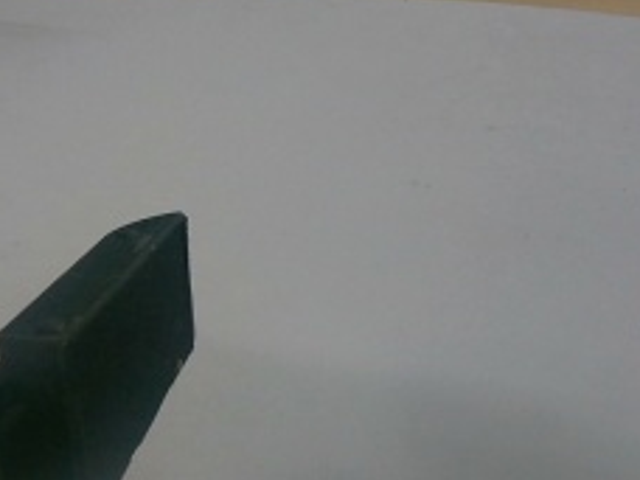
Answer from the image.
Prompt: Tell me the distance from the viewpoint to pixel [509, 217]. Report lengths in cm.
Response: Approximately 23.9 centimeters.

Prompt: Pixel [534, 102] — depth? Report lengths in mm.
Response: Approximately 287 millimeters.

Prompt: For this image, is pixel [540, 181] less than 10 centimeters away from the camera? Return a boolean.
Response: False

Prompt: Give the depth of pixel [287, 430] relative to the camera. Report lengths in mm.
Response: Approximately 191 millimeters.

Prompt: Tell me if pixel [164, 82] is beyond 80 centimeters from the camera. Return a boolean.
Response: False

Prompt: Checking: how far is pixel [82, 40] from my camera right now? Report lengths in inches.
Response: Approximately 14.4 inches.

